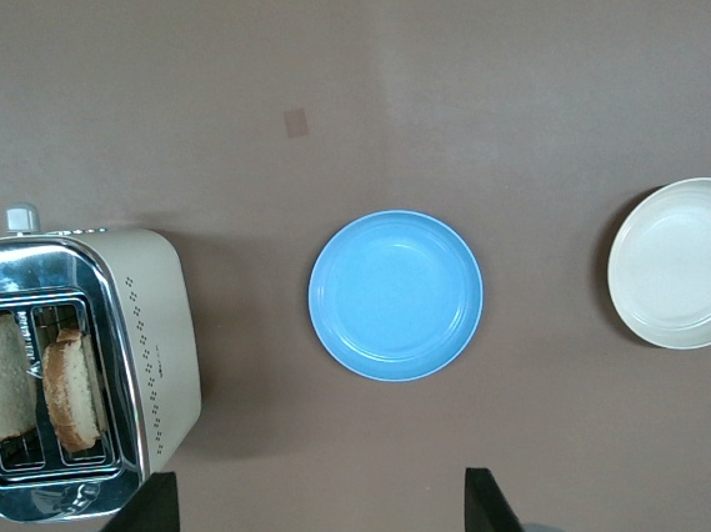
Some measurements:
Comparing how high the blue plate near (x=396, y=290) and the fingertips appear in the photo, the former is higher.
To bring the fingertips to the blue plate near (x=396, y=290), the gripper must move 5.8 cm to the right, 3.3 cm up and 41.0 cm forward.
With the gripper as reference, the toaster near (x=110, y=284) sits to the left.
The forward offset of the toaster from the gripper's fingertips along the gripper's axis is 23.4 cm.
